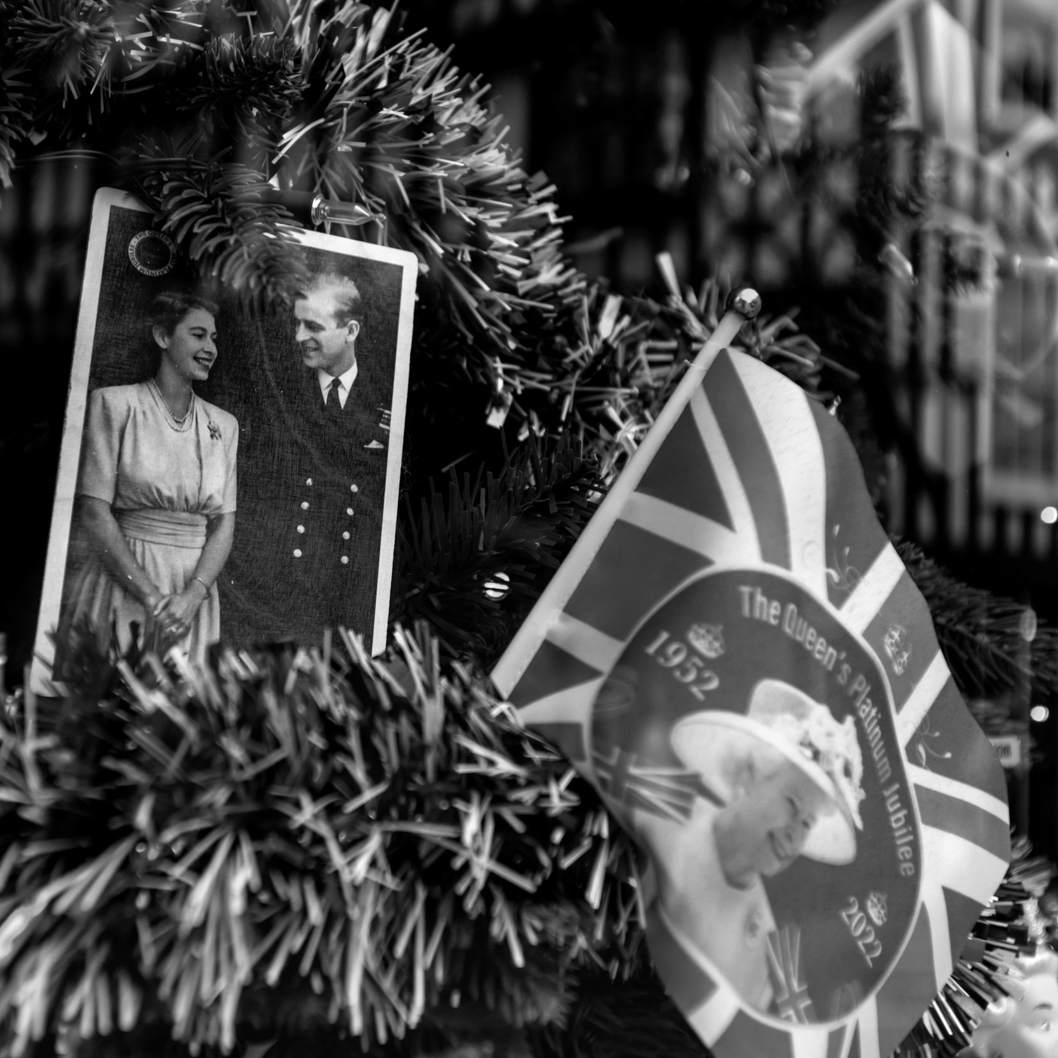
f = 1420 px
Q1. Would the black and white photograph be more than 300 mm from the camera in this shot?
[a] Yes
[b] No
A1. a

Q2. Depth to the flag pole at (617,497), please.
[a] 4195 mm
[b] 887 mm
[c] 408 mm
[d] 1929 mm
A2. c

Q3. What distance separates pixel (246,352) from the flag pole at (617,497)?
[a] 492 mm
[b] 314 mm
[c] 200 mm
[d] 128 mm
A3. d

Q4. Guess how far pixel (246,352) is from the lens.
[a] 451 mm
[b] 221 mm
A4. a

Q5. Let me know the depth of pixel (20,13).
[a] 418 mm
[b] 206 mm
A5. a

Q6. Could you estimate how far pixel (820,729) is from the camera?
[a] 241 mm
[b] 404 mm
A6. b

